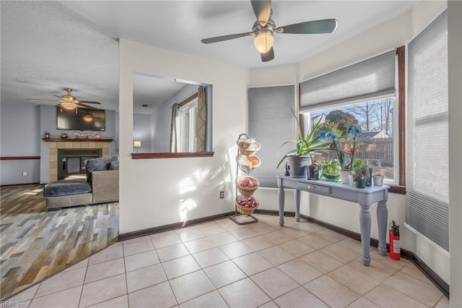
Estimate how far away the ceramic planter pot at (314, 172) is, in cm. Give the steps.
Edges: (313, 164), (313, 180)
True span ≈ 19.9 cm
Apparent span = 180 - 164 = 16 px
Focal length ≈ 210 px
Depth = focal length * true span / apparent span = 210 * 19.9 / 16 = 261.2 cm
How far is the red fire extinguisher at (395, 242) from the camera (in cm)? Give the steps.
Edges: (394, 220), (394, 259)
True span ≈ 38.6 cm
Apparent span = 259 - 220 = 39 px
Depth = focal length * true span / apparent span = 210 * 38.6 / 39 = 207.8 cm
